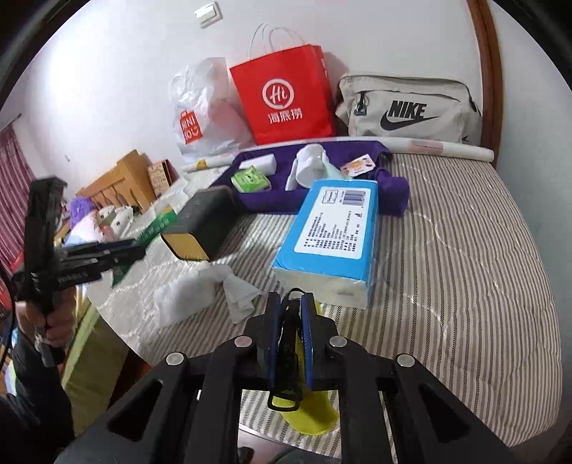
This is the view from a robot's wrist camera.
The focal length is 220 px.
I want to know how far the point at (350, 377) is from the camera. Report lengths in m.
0.055 metres
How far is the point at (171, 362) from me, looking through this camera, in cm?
5.9 centimetres
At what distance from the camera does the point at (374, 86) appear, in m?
0.389 metres
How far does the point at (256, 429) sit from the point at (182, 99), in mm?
744 millimetres
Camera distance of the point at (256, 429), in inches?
5.8 inches
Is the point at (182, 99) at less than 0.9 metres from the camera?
yes
